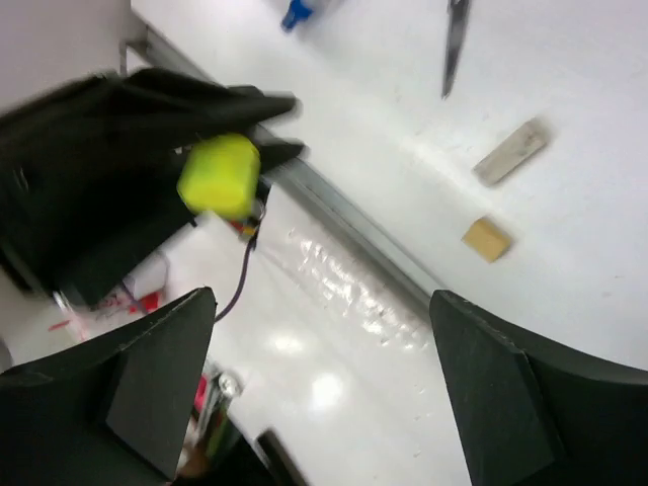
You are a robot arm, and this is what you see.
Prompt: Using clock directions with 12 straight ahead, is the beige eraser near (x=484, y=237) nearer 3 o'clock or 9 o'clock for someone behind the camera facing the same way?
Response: 3 o'clock.

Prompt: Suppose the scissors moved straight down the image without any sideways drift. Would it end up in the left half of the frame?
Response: No.

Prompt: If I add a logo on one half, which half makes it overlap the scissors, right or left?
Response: Right.

